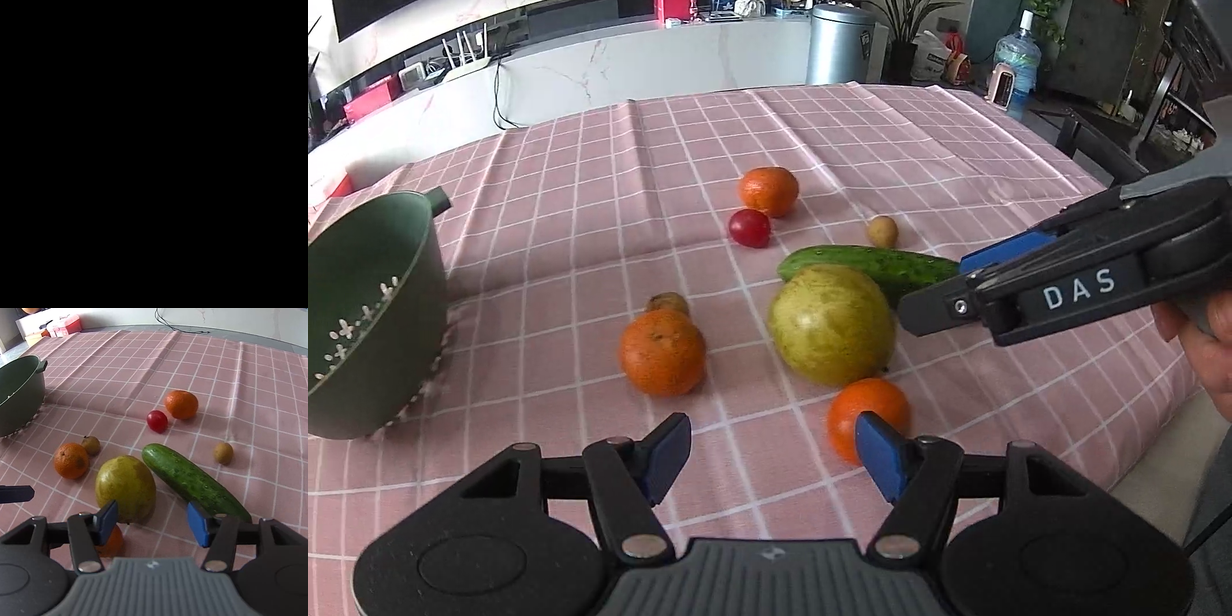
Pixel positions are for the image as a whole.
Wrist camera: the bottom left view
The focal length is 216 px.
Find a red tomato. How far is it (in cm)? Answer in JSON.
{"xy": [157, 421], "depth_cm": 29.2}
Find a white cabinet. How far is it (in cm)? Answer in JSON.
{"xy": [214, 310], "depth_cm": 128.1}
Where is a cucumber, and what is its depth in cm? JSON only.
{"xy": [194, 480], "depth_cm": 21.1}
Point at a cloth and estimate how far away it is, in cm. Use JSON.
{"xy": [285, 404], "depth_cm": 30.9}
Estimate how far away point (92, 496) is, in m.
0.255
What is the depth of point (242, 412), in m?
0.305
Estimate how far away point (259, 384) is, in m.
0.347
